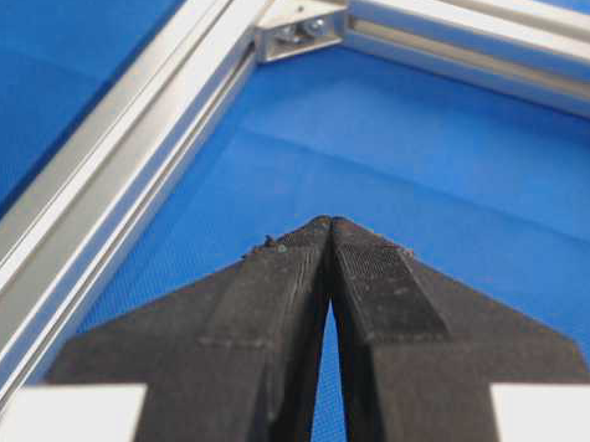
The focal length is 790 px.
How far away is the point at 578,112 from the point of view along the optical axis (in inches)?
12.35

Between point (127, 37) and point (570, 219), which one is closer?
point (570, 219)

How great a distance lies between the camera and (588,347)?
0.819 ft

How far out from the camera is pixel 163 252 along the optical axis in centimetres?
27.0

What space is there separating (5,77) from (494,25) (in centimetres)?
19.8

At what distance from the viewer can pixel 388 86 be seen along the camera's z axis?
1.066 feet

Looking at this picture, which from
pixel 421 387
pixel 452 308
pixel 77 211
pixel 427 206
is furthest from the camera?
pixel 427 206

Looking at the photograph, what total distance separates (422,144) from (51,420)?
0.824 ft

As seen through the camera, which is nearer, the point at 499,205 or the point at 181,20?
the point at 499,205

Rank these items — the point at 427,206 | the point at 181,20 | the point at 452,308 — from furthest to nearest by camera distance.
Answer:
the point at 181,20
the point at 427,206
the point at 452,308

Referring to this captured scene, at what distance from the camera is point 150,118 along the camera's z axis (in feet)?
0.932

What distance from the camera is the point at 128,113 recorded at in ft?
0.943

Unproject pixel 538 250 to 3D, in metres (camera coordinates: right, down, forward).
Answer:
(0.085, 0.010, 0.274)

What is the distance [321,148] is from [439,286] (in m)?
0.203

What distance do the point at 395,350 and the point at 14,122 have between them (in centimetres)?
26.5

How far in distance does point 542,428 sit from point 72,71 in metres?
0.294

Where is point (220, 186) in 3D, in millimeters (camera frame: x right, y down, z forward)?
(-27, -12, 289)

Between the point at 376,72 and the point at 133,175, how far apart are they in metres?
0.119

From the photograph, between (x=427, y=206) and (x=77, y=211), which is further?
(x=427, y=206)

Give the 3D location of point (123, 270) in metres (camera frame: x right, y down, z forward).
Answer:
(-0.057, 0.016, 0.266)

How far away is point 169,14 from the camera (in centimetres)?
35.1

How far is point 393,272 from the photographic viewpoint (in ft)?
0.360

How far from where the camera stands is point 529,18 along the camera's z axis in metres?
0.313
